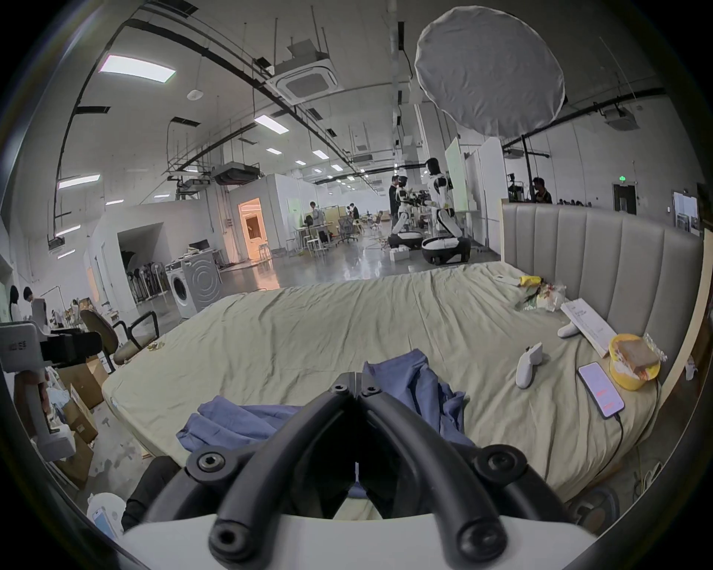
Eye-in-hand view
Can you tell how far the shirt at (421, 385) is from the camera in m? 0.37 metres
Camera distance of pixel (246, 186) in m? 6.57 metres
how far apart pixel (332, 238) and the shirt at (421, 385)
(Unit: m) 6.60 metres
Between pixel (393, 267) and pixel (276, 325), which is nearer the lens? Pixel (276, 325)
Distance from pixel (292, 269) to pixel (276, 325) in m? 4.03 metres
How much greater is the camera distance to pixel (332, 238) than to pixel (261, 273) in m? 1.86 metres
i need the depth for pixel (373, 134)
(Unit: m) 6.71 metres
